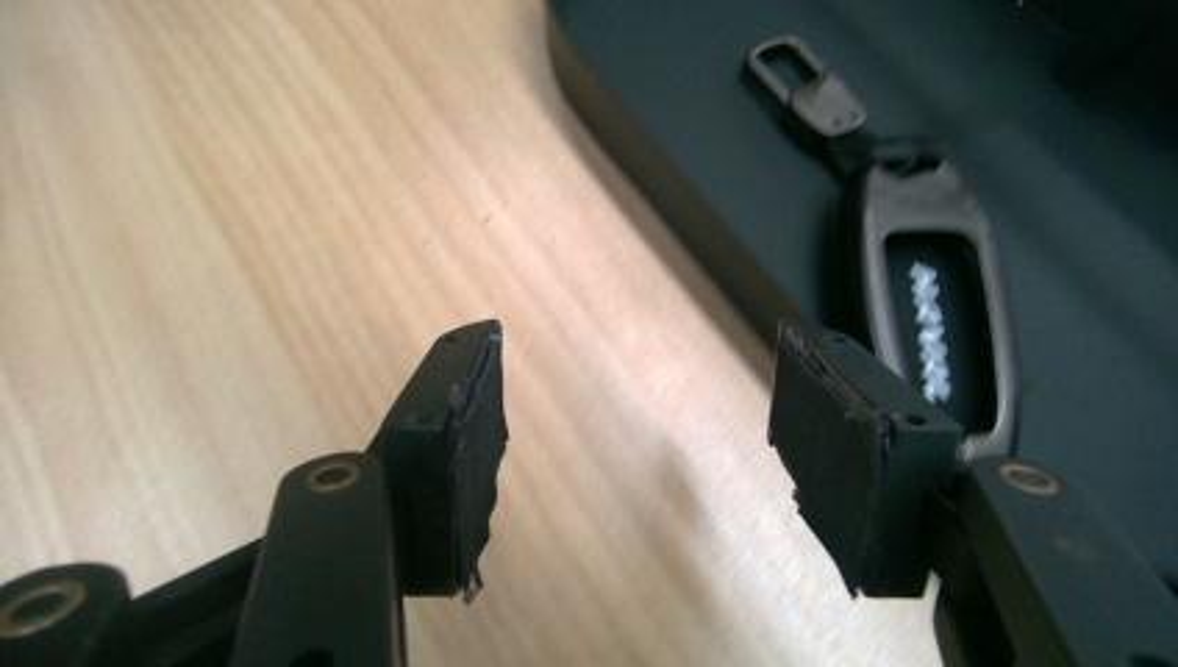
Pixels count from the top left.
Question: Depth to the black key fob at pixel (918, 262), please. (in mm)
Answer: ~155 millimetres

